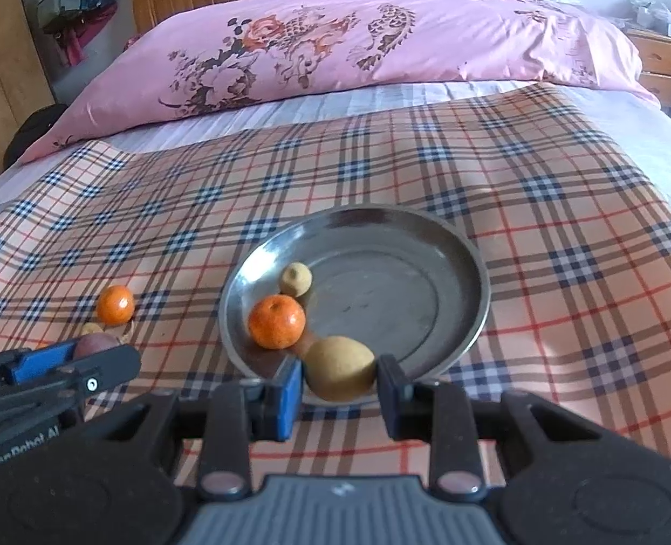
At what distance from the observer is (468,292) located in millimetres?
296

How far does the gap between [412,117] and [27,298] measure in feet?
2.011

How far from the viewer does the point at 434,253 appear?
0.343m

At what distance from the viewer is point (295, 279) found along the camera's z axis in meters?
0.333

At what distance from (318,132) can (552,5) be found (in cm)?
98.2

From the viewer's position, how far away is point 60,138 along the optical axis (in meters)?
0.899

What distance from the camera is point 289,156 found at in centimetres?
53.7

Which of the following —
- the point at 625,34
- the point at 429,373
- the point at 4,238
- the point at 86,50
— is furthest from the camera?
the point at 86,50

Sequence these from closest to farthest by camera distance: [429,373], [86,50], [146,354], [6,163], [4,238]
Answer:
[429,373] → [146,354] → [4,238] → [6,163] → [86,50]

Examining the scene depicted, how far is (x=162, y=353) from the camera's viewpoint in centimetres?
32.3

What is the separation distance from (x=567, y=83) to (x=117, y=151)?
1.007m

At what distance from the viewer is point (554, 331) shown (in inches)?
10.46

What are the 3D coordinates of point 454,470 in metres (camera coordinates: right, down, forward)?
(0.020, 0.033, 0.060)

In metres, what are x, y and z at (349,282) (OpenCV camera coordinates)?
(0.012, 0.008, 0.350)

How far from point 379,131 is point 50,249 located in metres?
0.530

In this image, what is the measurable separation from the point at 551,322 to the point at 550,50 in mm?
809

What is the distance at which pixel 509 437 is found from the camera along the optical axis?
75 millimetres

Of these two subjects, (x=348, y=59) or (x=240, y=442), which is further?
(x=348, y=59)

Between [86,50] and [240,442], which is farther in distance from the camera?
[86,50]

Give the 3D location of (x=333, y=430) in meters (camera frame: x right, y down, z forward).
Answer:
(-0.002, 0.099, 0.239)

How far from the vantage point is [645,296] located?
0.790 feet

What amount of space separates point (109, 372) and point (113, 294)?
8.71 inches
